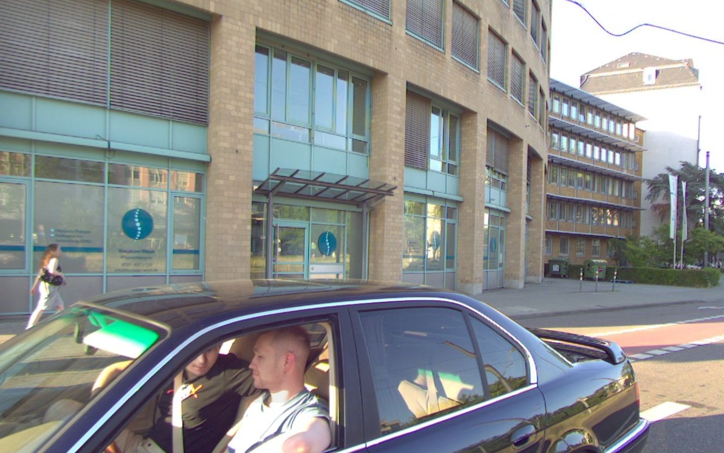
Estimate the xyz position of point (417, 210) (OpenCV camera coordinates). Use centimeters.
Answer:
(234, -62, 2284)

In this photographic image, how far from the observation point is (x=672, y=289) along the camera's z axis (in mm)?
28982

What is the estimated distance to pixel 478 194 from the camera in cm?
2095

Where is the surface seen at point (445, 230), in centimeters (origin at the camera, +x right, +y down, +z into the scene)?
(315, 17, 2040)

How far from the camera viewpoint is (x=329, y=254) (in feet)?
52.8

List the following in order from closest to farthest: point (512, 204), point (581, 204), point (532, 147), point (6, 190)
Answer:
1. point (6, 190)
2. point (512, 204)
3. point (532, 147)
4. point (581, 204)

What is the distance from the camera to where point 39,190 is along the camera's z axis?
11412 millimetres

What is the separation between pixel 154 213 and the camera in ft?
41.8

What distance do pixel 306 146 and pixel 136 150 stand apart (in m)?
4.71

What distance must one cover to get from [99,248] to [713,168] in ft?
188

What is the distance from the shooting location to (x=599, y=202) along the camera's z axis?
53231 mm

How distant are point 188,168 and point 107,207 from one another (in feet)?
6.71

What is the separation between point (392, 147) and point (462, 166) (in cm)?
525

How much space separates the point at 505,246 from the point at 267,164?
14.5 metres

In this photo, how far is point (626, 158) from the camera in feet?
190

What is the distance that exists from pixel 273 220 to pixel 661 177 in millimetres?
51654

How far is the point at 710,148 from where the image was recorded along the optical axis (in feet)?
163

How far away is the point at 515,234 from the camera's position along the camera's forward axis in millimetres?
25405

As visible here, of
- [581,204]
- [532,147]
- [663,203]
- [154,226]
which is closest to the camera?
[154,226]

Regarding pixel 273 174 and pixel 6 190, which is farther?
pixel 273 174

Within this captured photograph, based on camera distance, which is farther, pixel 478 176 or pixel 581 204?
pixel 581 204

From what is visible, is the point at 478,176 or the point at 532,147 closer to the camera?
the point at 478,176

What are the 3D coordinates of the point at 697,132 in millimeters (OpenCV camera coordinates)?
(36670, -9865, 59427)
